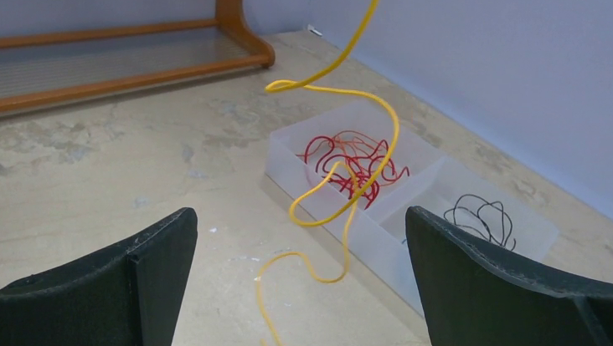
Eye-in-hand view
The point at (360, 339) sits 31 cm from the camera.
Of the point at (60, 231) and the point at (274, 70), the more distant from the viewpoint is the point at (274, 70).
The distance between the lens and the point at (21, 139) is 41 cm.
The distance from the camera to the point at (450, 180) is 45 cm.
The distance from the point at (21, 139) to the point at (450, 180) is 51 cm.
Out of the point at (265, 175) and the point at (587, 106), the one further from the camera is the point at (587, 106).
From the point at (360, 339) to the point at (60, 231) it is 29 cm.
